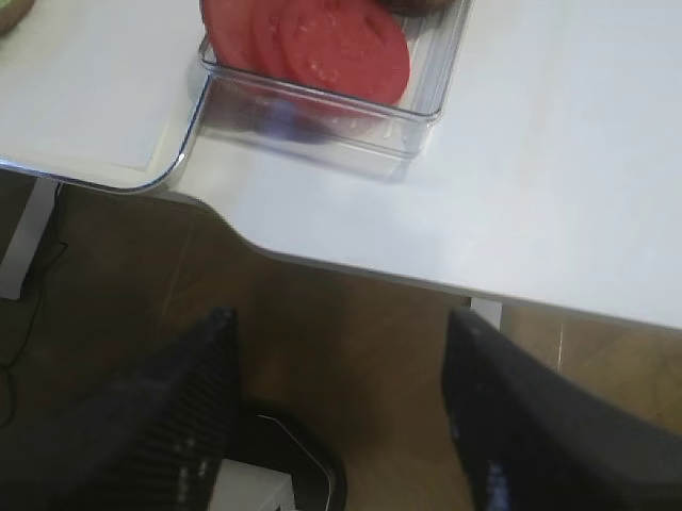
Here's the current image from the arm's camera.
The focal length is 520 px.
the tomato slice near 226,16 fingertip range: 8.3 inches
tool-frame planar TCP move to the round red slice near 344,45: 0.1 inches to the right, then 2.4 inches up
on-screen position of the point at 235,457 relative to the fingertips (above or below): below
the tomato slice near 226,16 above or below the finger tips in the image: above
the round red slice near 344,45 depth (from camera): 11.4 inches
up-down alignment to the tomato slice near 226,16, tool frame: 3.0 inches up
